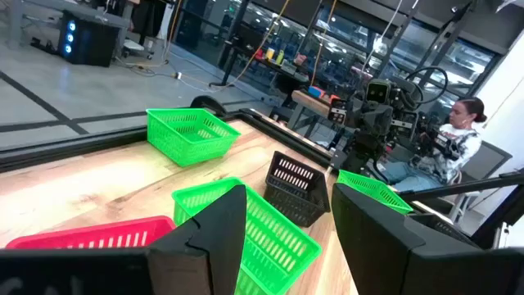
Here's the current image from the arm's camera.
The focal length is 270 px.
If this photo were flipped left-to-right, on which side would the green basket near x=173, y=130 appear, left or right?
right

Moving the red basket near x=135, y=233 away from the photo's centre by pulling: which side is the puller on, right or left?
left

